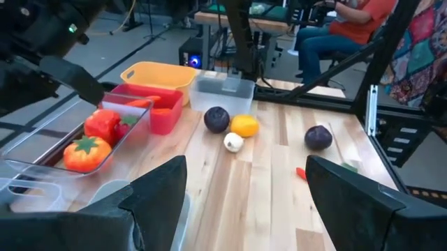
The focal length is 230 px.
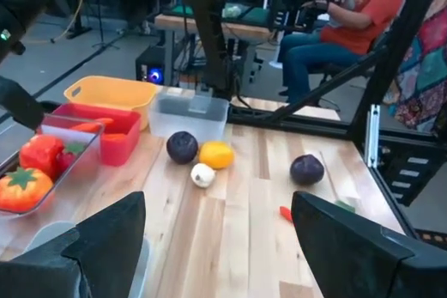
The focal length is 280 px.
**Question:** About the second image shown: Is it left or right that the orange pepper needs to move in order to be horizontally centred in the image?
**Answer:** Right

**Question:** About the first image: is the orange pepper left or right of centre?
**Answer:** Left

